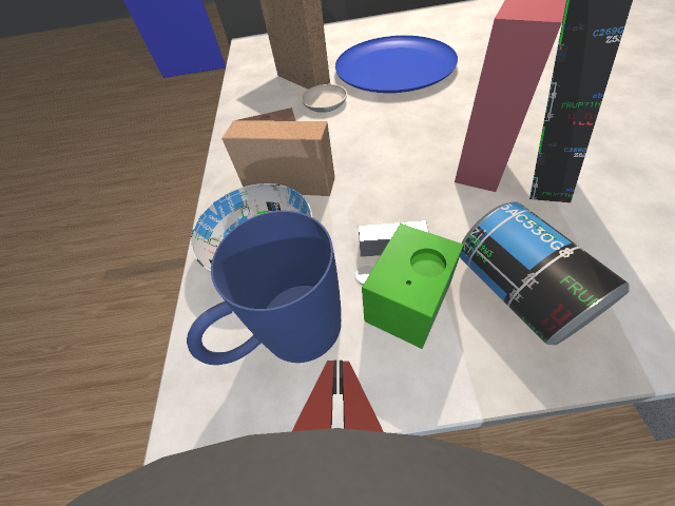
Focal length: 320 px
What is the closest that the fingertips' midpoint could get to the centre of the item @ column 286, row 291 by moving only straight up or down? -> 103 mm
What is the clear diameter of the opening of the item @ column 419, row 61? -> 222 mm
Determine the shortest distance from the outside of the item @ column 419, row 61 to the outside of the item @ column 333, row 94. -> 14 mm
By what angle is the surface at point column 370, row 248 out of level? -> 90°
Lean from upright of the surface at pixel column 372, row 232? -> 90°
